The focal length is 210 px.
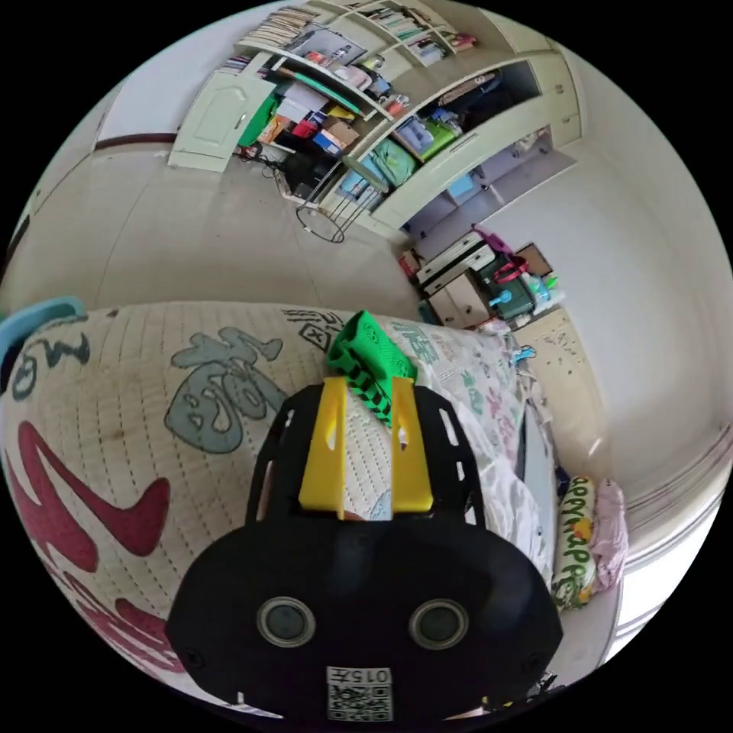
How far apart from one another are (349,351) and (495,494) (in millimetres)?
424

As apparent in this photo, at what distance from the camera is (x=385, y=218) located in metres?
2.185

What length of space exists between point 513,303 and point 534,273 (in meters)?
0.451

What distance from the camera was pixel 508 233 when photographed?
188.0 centimetres

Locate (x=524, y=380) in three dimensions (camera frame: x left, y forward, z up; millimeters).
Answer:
(-1410, 1660, -56)

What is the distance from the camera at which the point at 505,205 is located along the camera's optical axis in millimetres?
1804

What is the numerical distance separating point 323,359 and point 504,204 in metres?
3.110

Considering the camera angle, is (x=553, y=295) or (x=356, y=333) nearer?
(x=356, y=333)

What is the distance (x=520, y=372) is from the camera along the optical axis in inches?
64.94

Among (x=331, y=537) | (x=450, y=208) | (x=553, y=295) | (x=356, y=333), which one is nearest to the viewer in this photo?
(x=331, y=537)

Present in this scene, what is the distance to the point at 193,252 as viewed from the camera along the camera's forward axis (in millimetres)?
770

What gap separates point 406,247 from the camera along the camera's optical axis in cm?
282.5

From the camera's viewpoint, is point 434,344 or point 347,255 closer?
point 434,344

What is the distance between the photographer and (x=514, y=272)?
1.718m

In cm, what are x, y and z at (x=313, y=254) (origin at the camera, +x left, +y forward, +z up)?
(41.0, 140.0, 87.6)

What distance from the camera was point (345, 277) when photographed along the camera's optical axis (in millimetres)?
1542

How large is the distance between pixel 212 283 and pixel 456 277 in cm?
199.8

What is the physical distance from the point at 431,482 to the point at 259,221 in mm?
1751

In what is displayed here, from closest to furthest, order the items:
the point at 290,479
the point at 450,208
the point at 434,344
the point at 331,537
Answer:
the point at 331,537 < the point at 290,479 < the point at 434,344 < the point at 450,208

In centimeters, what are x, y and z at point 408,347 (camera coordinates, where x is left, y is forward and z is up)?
(-8.0, 43.0, 5.6)

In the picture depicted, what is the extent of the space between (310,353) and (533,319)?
260.9 centimetres

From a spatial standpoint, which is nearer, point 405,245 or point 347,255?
point 347,255

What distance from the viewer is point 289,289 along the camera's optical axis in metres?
1.121
